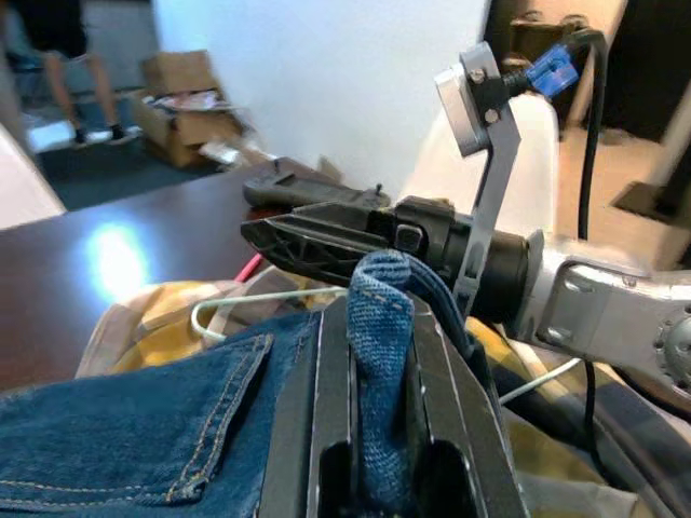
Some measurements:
Query: Along the viewing direction, how far away is pixel column 275, row 301?
Result: 38.1 cm
Query: In terms of depth, which comes first from the camera: the denim at pixel column 381, row 323 or pixel column 635, row 365?
Result: the denim at pixel column 381, row 323
Query: Looking at this photo, what's the depth of pixel column 235, row 182?
Result: 73.5 cm
Query: What depth does the camera see pixel column 184, row 297 at?
Result: 39.0 cm
Query: What's the distance between the denim at pixel column 381, row 323 and pixel column 235, row 182?
Result: 70.0 cm
Query: From the camera's point of view, is pixel column 265, row 173 or pixel column 30, row 372 farther away?
Result: pixel column 265, row 173
